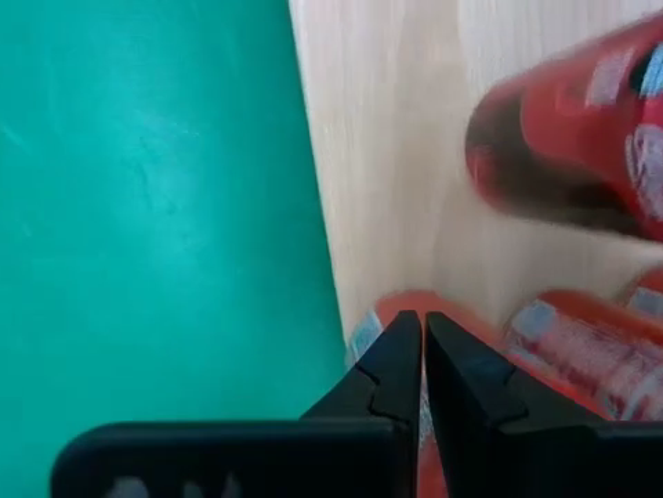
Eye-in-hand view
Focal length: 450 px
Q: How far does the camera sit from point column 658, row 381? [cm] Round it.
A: around 12 centimeters
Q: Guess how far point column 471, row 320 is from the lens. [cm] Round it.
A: around 19 centimeters
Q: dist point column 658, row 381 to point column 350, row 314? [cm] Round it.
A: around 11 centimeters
